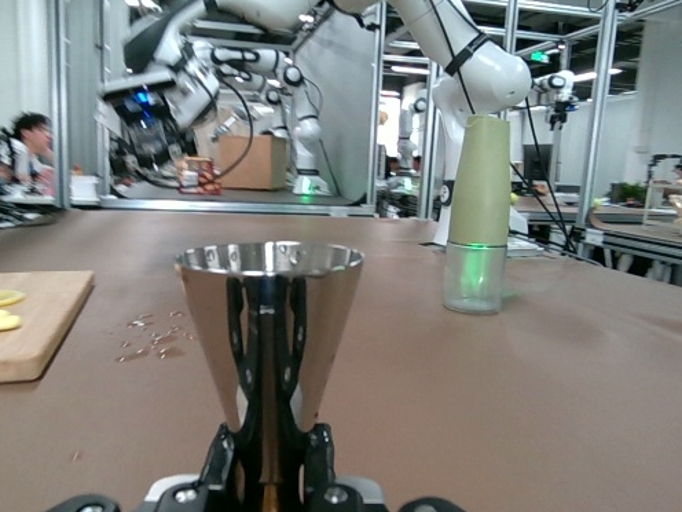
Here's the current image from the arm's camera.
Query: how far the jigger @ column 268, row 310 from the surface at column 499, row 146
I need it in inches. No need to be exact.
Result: Looks like 23 in.
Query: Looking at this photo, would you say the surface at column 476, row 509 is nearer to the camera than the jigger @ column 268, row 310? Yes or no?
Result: no
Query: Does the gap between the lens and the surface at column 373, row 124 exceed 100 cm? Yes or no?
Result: yes
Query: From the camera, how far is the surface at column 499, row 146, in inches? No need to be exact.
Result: About 25 in from the camera.
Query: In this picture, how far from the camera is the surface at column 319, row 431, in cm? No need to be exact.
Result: Roughly 15 cm.
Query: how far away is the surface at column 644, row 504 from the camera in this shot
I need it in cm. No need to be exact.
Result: Its depth is about 29 cm.
